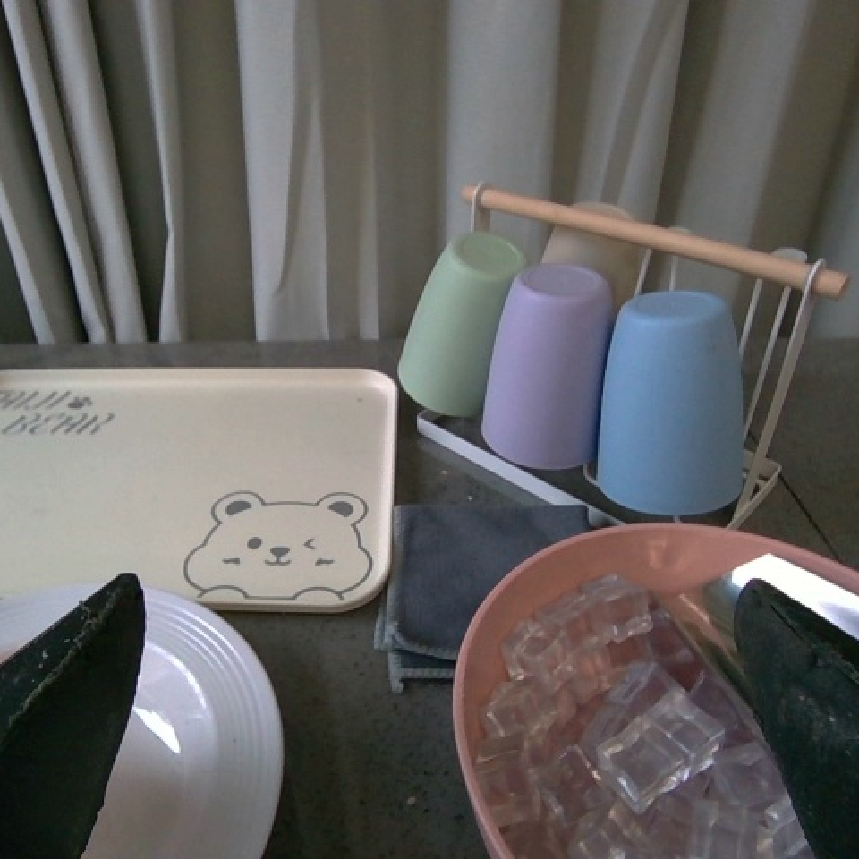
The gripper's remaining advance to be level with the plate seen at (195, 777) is 11.5 cm.
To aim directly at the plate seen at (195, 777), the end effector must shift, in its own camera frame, down.
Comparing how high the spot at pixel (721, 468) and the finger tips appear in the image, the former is higher.
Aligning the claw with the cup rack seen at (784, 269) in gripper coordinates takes 20.1 cm right and 3.9 cm down.
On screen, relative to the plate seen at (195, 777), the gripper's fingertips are higher.
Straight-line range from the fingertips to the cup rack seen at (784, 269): 35.3 cm.
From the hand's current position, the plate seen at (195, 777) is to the left.
